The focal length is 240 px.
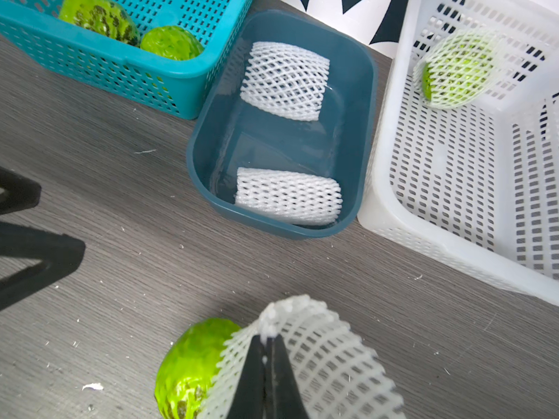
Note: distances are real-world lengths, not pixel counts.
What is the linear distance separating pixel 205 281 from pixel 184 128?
17.3cm

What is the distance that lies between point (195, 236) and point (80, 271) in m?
0.108

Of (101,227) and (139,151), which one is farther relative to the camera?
(139,151)

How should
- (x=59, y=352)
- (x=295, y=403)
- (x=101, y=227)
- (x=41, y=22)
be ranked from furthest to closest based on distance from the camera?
1. (x=101, y=227)
2. (x=59, y=352)
3. (x=41, y=22)
4. (x=295, y=403)

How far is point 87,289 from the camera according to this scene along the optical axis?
210 mm

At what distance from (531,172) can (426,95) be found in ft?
0.533

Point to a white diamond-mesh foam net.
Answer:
[326, 362]

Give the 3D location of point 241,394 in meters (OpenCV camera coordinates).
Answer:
(-0.010, 0.047, 0.063)

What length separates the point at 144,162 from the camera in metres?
0.260

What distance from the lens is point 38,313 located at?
197mm

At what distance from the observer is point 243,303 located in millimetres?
230

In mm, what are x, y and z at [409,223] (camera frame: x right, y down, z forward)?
(92, 9, 171)

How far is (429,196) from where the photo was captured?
0.982ft

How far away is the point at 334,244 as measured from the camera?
0.267 m

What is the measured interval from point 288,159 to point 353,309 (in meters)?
0.172

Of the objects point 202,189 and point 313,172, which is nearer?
point 202,189

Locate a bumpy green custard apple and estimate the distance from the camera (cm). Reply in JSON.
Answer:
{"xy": [192, 362], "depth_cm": 14.9}

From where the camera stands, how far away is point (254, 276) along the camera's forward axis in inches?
9.48

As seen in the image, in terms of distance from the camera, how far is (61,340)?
0.194 m
